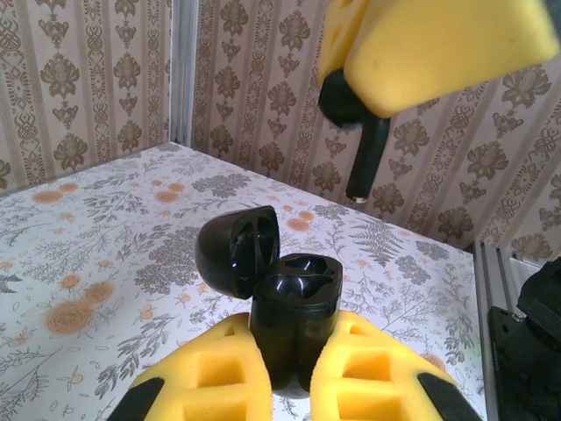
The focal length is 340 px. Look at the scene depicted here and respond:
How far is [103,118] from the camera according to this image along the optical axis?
678mm

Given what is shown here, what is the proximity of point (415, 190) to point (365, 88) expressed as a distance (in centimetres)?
66.9

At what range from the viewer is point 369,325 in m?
0.084

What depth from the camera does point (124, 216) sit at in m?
0.534

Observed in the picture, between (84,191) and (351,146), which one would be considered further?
(351,146)

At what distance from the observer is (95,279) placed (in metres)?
0.413

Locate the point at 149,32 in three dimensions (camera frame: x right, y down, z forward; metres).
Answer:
(-0.278, -0.369, 0.702)

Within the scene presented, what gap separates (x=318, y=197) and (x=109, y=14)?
0.518m

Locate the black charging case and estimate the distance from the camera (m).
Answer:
[294,307], 0.077 m

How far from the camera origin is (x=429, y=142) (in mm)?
647

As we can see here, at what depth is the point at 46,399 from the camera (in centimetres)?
28.9

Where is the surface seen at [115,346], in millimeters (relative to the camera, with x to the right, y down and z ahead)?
(-170, 137, 342)

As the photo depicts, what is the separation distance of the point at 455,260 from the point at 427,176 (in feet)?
0.562

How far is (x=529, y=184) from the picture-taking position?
1.980 feet

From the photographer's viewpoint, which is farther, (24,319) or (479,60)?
(24,319)

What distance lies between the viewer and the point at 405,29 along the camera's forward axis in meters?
0.068

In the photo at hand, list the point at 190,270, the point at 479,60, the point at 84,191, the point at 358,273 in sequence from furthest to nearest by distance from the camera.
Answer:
the point at 84,191, the point at 358,273, the point at 190,270, the point at 479,60

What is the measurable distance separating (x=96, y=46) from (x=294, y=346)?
28.00 inches
